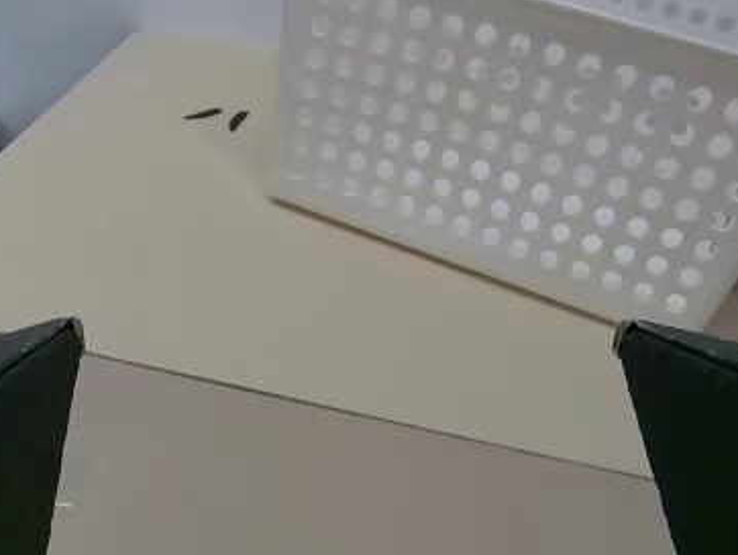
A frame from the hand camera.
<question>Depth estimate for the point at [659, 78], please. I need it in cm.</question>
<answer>approximately 33.6 centimeters</answer>
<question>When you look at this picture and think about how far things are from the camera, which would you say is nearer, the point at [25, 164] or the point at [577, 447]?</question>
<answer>the point at [577, 447]</answer>
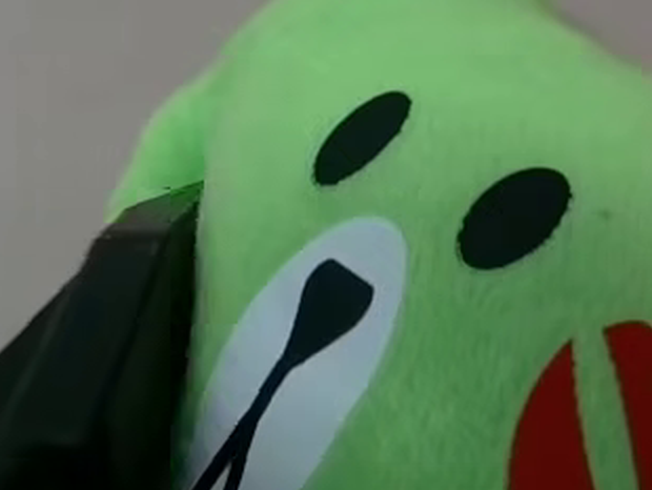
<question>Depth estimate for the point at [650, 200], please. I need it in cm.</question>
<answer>approximately 6.8 centimeters</answer>
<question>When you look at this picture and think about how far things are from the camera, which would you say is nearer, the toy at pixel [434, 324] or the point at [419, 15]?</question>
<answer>the toy at pixel [434, 324]</answer>
